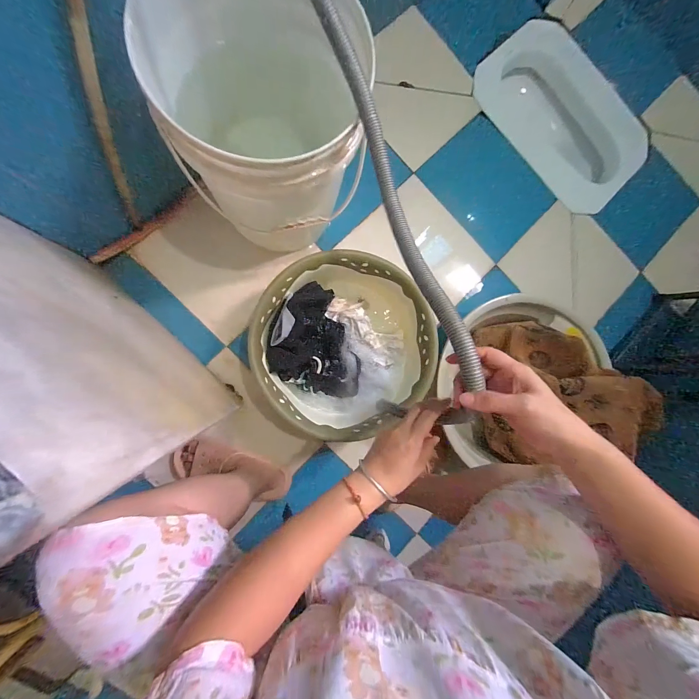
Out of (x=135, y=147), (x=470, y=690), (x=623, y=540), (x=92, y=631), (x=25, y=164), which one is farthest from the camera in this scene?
(x=135, y=147)

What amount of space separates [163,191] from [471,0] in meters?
1.044

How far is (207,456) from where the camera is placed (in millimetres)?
660

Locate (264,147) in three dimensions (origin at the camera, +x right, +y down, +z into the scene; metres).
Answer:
(-0.201, -0.478, 0.709)

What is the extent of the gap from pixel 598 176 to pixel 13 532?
1.441 m

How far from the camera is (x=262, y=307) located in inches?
23.33

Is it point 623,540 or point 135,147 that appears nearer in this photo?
point 623,540

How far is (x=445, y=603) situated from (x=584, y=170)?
1324 mm

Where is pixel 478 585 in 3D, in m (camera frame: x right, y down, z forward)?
(0.161, 0.295, 0.375)

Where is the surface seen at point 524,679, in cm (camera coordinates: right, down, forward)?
(14.2, 26.6, 24.2)

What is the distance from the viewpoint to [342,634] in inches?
9.49

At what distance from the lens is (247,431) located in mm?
704

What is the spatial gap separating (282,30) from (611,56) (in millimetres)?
1013

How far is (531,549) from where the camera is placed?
0.344m

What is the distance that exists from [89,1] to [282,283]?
405 mm

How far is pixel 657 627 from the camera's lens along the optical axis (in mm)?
239

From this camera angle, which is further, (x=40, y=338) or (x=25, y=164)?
(x=25, y=164)

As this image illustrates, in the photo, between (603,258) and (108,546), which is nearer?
(108,546)

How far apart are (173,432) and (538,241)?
3.316 ft

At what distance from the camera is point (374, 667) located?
0.220 metres

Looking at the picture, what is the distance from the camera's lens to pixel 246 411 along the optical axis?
710mm

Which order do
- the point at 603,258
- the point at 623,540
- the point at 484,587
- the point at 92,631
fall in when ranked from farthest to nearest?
the point at 603,258, the point at 484,587, the point at 623,540, the point at 92,631

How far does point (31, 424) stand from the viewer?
204mm
